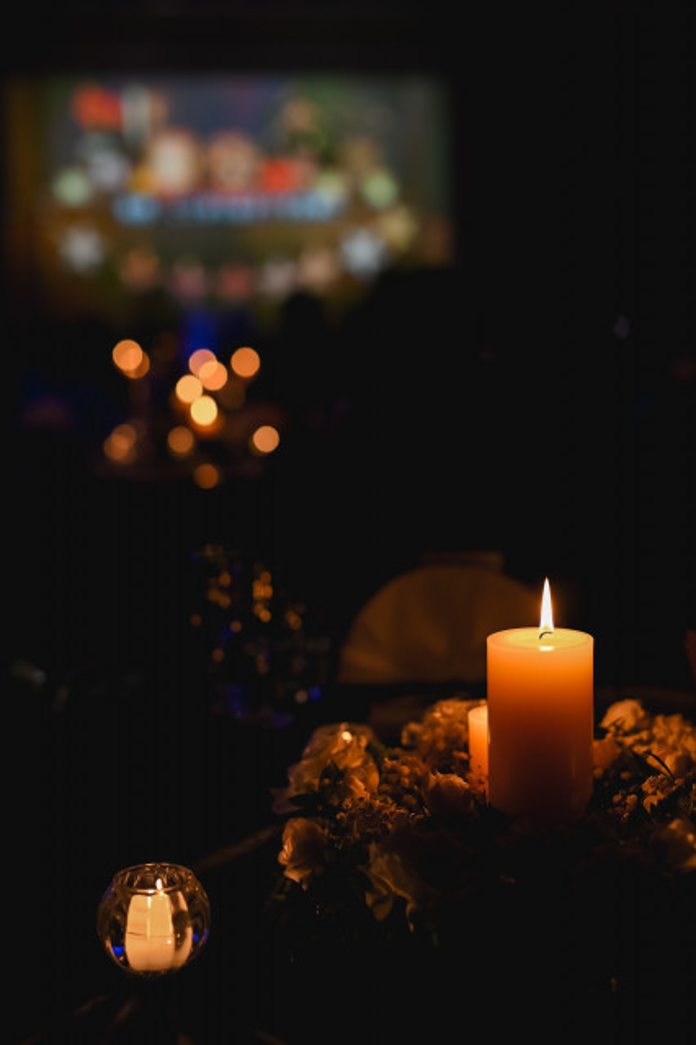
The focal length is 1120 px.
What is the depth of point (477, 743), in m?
0.764
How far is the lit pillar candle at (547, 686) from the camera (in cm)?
65.2
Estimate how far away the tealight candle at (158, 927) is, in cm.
80.8
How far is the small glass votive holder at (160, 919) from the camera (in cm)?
81.8
